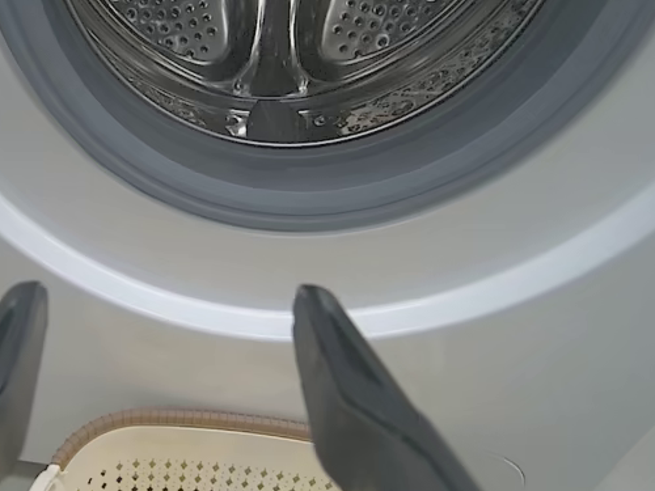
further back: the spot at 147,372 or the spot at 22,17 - The spot at 147,372.
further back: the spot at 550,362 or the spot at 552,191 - The spot at 550,362.
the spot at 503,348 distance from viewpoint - 0.441 meters.
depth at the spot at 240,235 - 0.398 meters.
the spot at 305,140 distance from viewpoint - 0.404 meters.
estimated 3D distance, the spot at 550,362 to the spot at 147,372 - 0.260 meters.
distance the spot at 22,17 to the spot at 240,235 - 0.179 meters.
